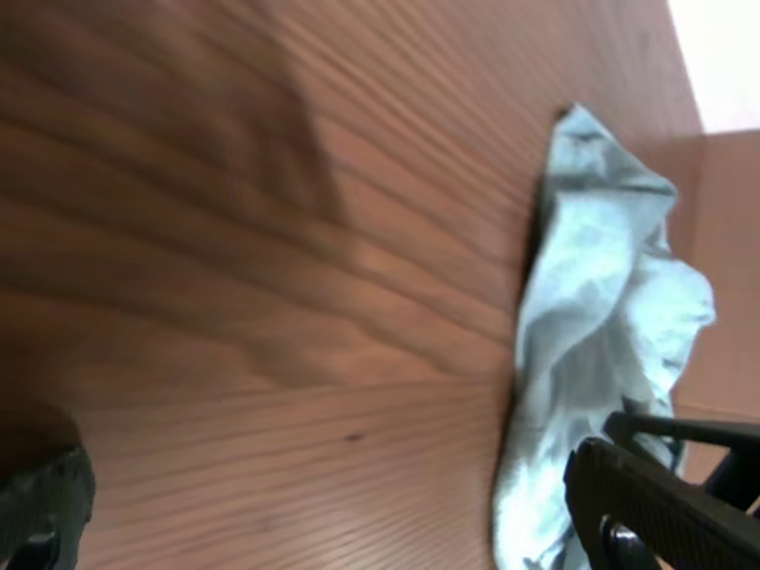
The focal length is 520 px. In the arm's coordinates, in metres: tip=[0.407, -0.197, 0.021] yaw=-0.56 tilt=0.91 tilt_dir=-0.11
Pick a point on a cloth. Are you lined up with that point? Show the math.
Cloth: pixel (573, 341)
Where the gripper would land if lowered vertically: (203, 419)
Offset right in the image ≈ 0.216 m
Offset up in the image ≈ -0.012 m, after correcting for the viewing angle (in raw pixels, the point is above the landing spot)
Image right, in the arm's axes = (cos(yaw), sin(yaw)) = (cos(-0.56), sin(-0.56)) = (0.847, -0.531)
Image up, in the arm's axes = (-sin(yaw), cos(yaw)) = (0.531, 0.847)
Move = offset right × image right + offset up × image up = 0.216 × (0.847, -0.531) + (-0.012) × (0.531, 0.847) = (0.177, -0.125) m
New position = tip + move = (0.407, -0.197) + (0.177, -0.125) = (0.584, -0.322) m
Distance to move = √(0.177² + (-0.125)²) = 0.217 m
Lined up (within 0.02 m)? 0.217 ≥ 0.02, so no
